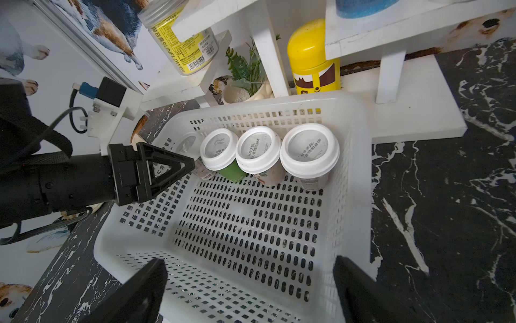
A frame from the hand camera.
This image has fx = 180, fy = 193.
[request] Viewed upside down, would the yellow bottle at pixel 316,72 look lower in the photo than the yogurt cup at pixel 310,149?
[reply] yes
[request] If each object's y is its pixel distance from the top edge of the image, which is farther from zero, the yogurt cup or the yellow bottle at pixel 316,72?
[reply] the yogurt cup
